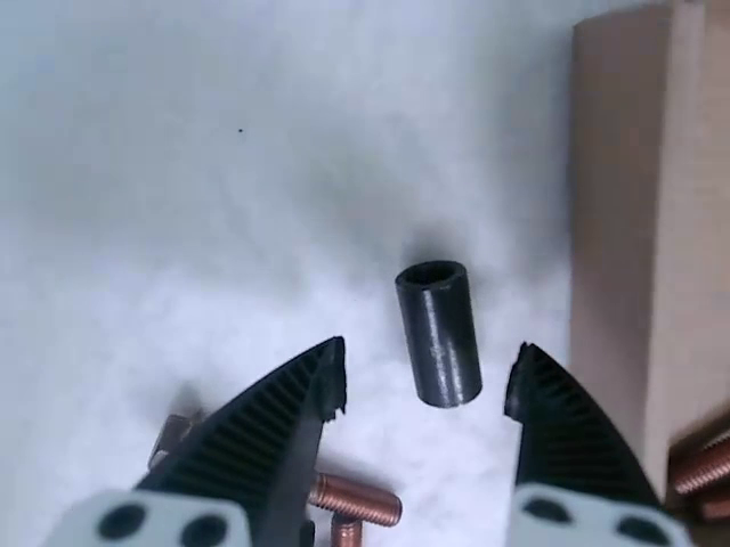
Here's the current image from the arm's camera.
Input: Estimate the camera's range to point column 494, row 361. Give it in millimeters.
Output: 148 millimeters.
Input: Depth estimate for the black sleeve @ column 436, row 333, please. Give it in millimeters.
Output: 122 millimeters.
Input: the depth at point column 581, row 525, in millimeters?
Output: 73 millimeters.
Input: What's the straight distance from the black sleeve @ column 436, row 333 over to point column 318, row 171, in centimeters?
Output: 4.8 centimeters.
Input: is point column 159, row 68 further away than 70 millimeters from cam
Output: Yes.
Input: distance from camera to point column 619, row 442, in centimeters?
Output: 9.1 centimeters.
